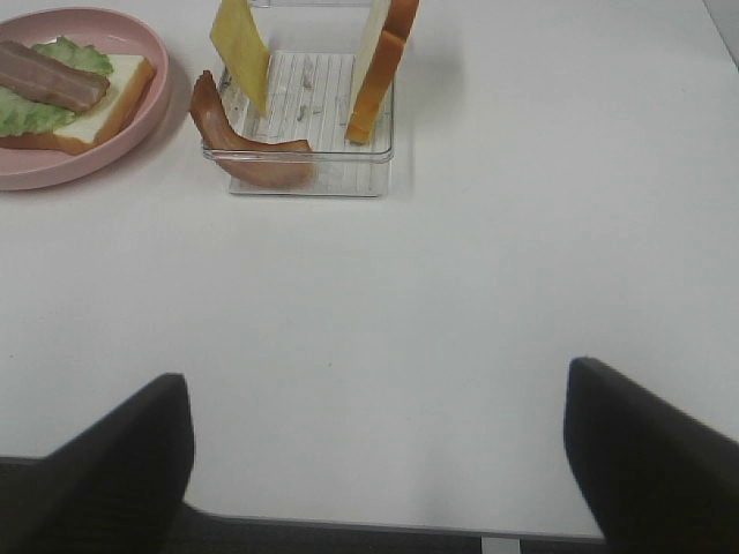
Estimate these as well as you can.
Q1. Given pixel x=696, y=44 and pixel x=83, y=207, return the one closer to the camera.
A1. Pixel x=83, y=207 is nearer.

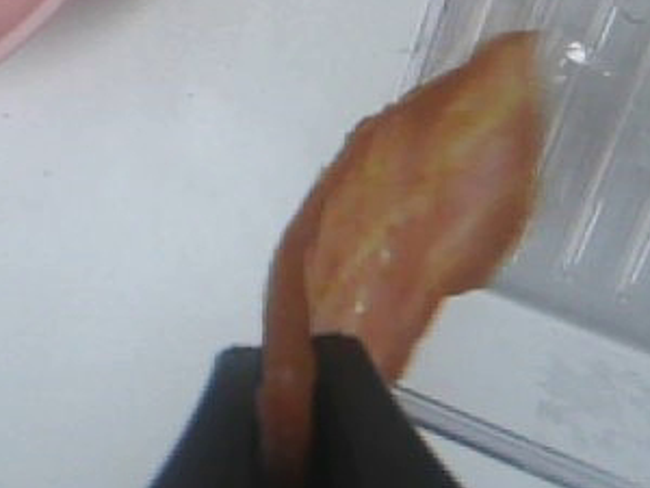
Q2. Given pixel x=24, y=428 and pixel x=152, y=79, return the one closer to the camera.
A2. Pixel x=152, y=79 is nearer.

